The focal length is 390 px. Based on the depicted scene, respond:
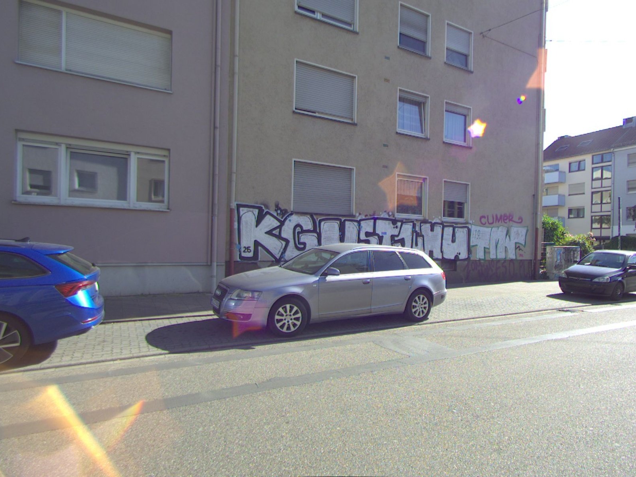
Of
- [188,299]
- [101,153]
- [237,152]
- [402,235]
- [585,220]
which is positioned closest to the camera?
[188,299]

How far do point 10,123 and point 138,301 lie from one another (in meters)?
4.29

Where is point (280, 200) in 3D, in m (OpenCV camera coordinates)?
(-1.04, -1.02, 11.09)

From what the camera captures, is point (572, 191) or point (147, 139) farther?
point (572, 191)

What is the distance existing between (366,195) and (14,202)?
872 centimetres

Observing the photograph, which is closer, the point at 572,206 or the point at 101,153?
the point at 101,153

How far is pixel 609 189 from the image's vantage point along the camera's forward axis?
139ft

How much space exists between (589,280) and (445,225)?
4.77 metres

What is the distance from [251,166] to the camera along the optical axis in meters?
10.7

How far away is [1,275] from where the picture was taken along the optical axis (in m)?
5.01

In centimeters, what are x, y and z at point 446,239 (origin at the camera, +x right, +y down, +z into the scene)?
(472, 2, 1403)

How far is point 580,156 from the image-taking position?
45.4 metres

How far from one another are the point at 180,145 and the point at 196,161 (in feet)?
1.62

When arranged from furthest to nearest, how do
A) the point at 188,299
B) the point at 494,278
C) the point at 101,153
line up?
the point at 494,278, the point at 101,153, the point at 188,299

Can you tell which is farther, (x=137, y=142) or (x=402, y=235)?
(x=402, y=235)

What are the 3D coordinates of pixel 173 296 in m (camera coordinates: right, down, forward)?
(-3.29, 1.28, 9.20)

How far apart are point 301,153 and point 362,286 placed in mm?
5485

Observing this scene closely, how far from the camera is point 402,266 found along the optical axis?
300 inches

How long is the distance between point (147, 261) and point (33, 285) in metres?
4.61

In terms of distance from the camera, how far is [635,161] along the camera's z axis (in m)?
40.0

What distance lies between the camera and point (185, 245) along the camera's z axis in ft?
32.6

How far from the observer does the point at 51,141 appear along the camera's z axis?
8902 mm

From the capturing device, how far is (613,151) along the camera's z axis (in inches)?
1654
